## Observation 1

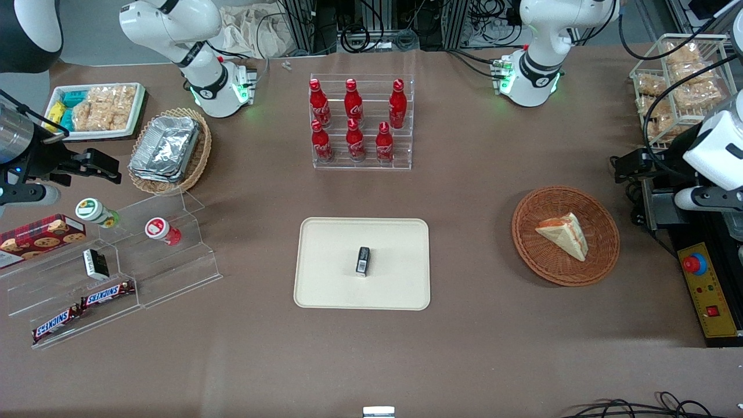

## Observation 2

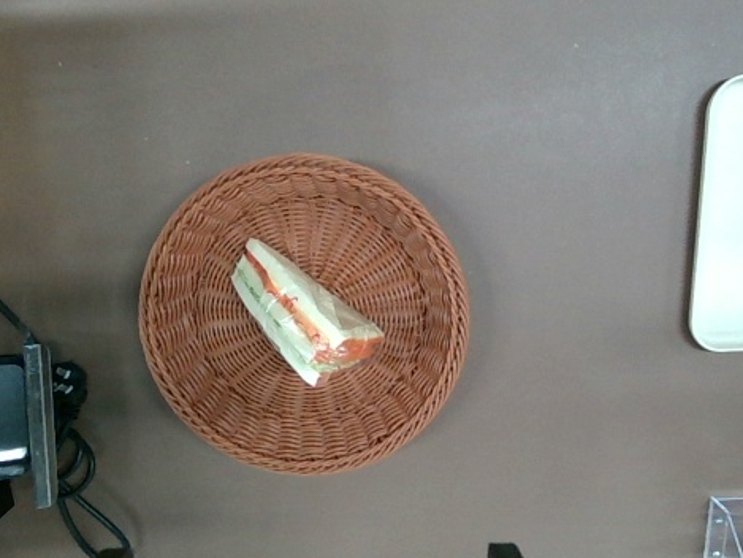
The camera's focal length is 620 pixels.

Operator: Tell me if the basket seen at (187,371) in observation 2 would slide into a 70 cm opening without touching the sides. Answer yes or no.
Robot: Yes
